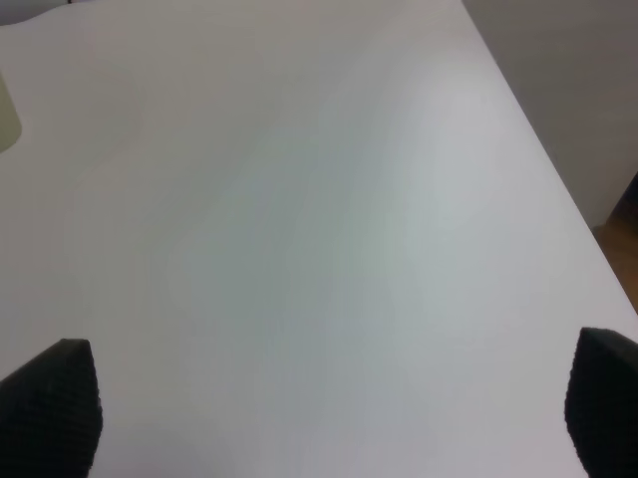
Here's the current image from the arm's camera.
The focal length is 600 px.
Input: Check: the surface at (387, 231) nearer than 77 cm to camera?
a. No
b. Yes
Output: b
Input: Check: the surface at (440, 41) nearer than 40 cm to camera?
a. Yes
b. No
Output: b
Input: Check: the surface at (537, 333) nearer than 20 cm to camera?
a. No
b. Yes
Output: a
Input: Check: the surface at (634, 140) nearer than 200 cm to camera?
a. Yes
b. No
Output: a
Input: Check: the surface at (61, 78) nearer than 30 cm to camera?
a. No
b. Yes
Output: a
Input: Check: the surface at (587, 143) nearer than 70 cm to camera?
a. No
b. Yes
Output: a
